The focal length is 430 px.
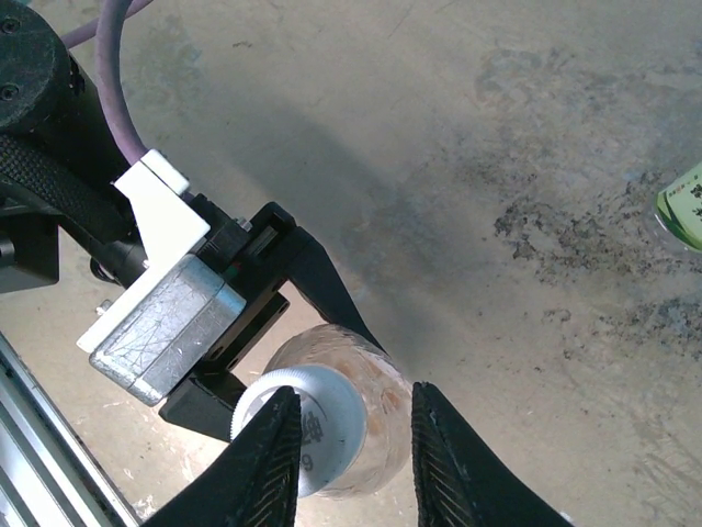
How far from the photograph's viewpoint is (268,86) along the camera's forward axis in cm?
44.0

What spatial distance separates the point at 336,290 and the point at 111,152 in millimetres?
113

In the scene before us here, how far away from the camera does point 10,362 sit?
40.0 centimetres

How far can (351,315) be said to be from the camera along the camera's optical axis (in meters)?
0.201

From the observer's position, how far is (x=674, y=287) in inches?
13.58

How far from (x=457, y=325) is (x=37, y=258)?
29.0cm

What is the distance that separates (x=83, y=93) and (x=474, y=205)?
30.6 cm

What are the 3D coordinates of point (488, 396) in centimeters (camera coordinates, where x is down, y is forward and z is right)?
(10.8, 34.0, 10.9)

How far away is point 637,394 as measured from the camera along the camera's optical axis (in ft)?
1.075

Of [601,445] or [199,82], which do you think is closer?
[601,445]

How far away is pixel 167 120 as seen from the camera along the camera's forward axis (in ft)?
1.457

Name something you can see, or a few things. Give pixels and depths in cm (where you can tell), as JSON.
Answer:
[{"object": "white cap", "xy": [313, 422], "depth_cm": 10.2}, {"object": "green-labelled bottle", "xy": [686, 210], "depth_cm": 30.3}, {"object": "red-labelled bottle", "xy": [368, 401]}]

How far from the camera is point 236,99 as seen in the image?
1.445 feet

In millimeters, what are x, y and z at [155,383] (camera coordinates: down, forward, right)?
(35, 122, -56)

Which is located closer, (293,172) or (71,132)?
(71,132)

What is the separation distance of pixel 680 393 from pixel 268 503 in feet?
1.217

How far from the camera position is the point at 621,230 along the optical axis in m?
0.361

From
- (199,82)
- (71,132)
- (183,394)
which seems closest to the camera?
(71,132)
